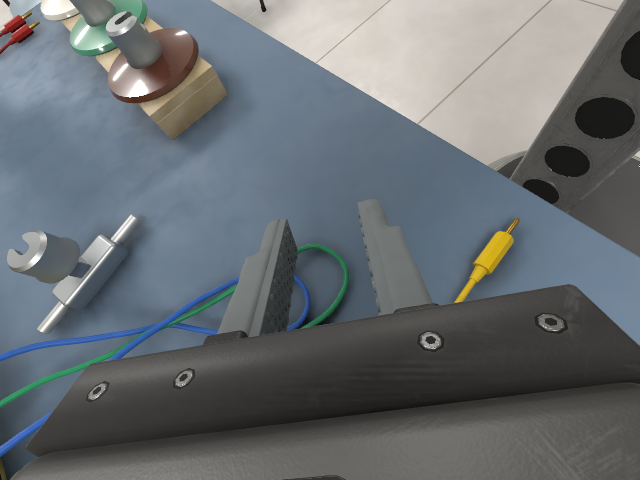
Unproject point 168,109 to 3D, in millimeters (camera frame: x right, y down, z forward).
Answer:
(-152, -131, 306)

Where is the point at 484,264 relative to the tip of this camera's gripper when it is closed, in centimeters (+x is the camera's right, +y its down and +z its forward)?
(10.7, 2.3, 5.2)

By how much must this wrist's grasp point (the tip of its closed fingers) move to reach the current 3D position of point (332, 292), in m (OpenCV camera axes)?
(0.006, 0.046, 0.079)

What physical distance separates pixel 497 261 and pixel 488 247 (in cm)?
1.1

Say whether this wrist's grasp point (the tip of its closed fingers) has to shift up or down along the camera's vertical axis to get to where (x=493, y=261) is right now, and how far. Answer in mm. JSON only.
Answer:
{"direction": "down", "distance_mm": 21}

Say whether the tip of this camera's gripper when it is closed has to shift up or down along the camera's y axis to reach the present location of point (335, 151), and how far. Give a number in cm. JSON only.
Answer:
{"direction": "up", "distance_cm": 7.5}

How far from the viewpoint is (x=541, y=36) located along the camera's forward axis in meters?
1.226

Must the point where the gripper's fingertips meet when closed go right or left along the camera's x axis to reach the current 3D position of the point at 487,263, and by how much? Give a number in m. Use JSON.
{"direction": "right", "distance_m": 0.109}

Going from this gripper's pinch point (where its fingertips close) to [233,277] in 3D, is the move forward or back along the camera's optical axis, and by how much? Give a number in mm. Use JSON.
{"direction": "forward", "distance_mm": 101}

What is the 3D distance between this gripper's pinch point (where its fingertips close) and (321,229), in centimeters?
10.1

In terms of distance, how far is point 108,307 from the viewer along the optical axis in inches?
10.55

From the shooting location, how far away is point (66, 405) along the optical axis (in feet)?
0.215

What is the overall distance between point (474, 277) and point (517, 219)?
0.176ft

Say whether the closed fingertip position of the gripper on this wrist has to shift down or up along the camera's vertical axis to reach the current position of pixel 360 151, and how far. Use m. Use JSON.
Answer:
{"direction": "up", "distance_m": 0.073}

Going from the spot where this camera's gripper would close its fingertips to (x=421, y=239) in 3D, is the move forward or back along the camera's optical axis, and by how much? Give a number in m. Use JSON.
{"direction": "forward", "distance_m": 0.080}

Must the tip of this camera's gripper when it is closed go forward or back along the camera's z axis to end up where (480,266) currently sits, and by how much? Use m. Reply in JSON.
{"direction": "forward", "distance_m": 0.054}

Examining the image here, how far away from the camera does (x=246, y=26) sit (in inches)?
15.01

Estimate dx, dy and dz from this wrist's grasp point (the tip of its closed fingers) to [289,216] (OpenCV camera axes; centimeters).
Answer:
(-2.9, -1.4, 11.2)

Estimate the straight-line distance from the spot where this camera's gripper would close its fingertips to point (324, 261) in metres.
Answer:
0.093
